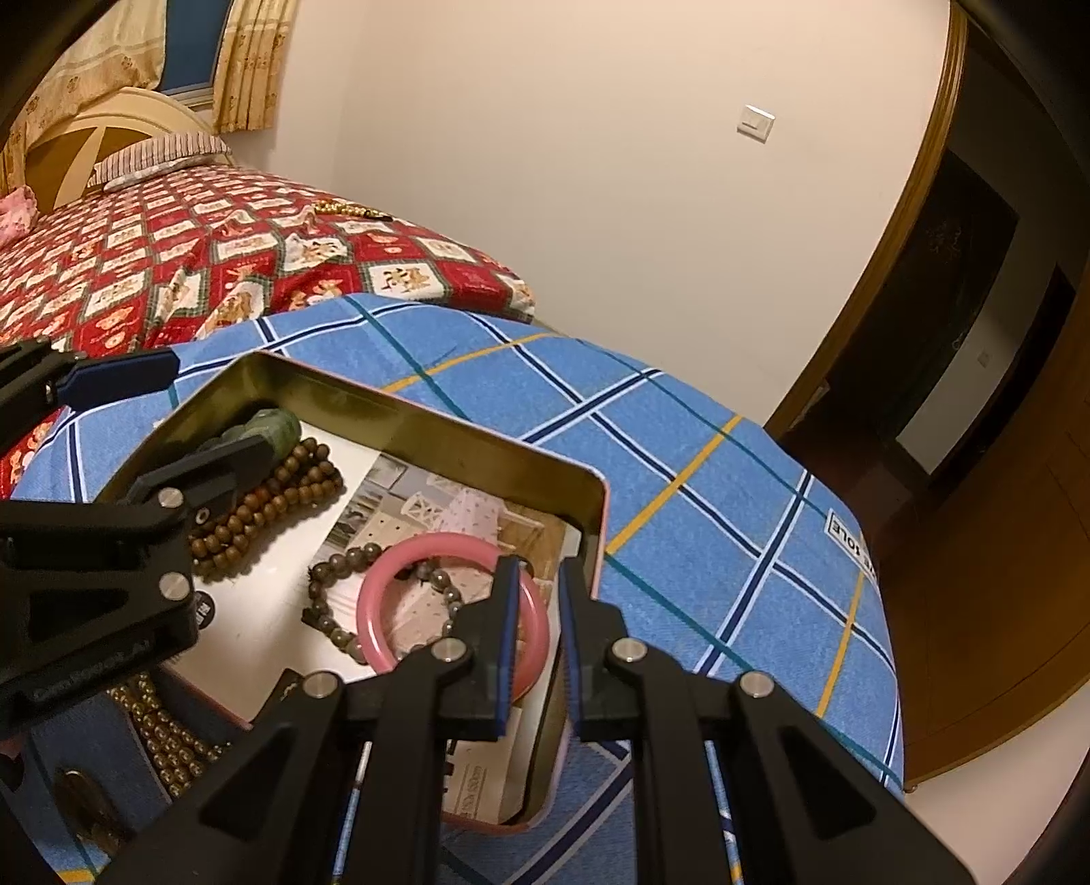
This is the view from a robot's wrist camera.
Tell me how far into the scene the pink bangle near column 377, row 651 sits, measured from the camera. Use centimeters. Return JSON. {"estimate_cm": 13.1}
